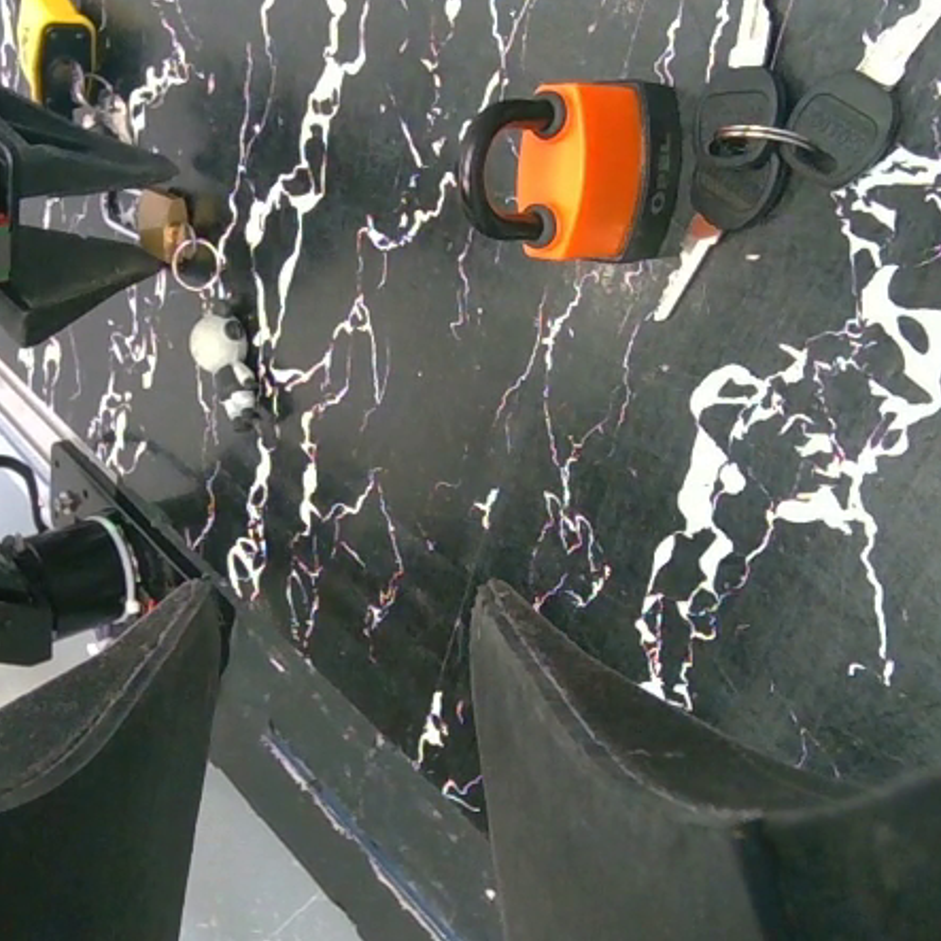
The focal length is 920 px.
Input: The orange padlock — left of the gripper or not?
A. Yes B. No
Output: B.
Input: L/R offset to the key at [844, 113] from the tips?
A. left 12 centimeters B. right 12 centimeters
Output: B.
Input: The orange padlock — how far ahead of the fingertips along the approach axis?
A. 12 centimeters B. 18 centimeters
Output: A.
